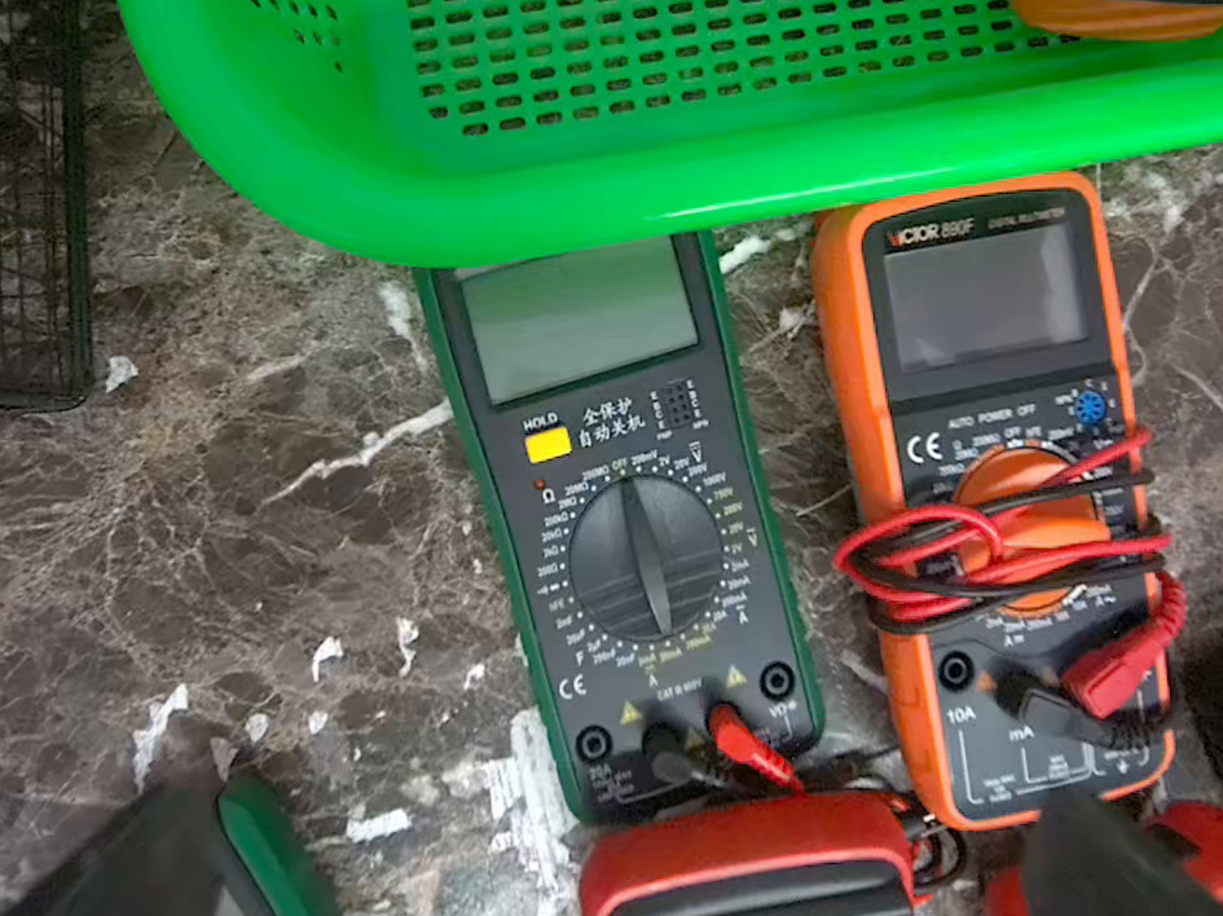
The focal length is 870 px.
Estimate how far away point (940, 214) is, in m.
0.24
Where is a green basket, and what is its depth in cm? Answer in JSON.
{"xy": [493, 30], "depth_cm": 26.9}
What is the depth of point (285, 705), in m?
0.26
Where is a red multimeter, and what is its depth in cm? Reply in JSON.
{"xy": [743, 908], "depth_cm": 21.9}
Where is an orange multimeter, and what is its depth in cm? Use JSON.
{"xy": [968, 294], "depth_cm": 24.5}
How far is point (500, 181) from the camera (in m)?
0.18
